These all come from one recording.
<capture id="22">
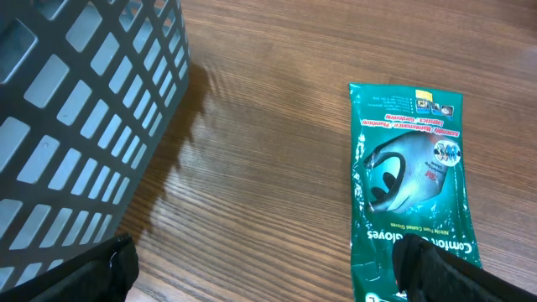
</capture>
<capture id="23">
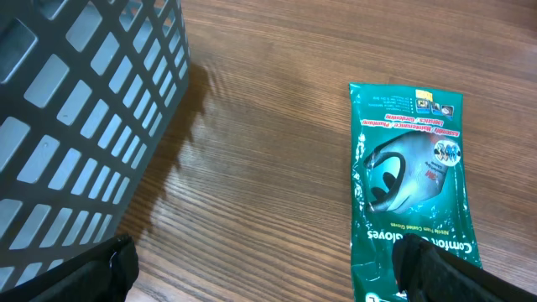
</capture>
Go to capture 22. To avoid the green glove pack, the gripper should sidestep left.
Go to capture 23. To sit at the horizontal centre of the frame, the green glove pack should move left.
